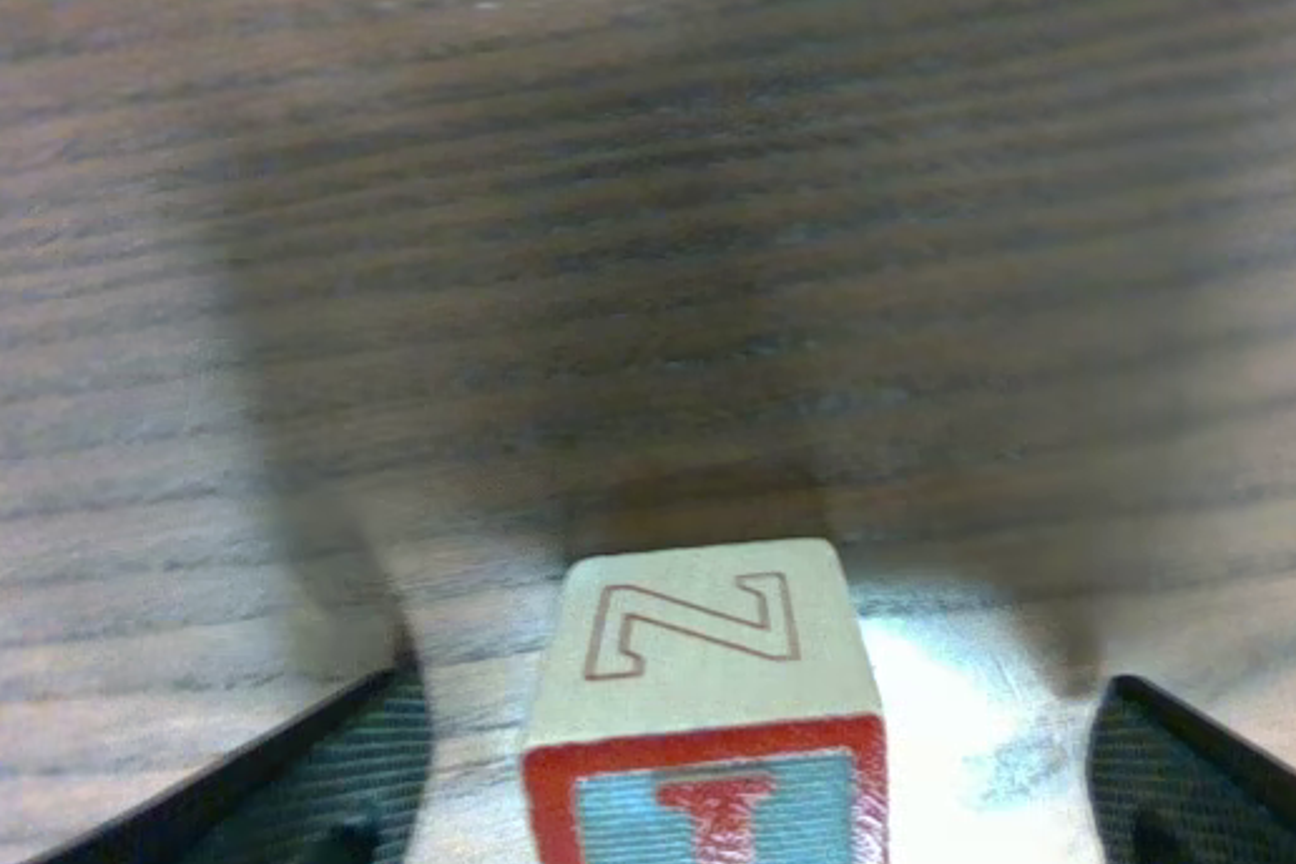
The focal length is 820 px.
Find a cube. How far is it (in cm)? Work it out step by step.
Position in the image: (704, 747)
Opposite edges: (533, 710), (880, 710)
Size in pixels = 880 - 533 = 347 px
Actual size: about 2.8 cm
Depth = focal length * actual size / size in pixels = 820 * 2.8 / 347 = 6.6 cm
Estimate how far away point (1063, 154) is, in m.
0.08
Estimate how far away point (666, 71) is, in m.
0.08
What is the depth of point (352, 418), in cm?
8.5
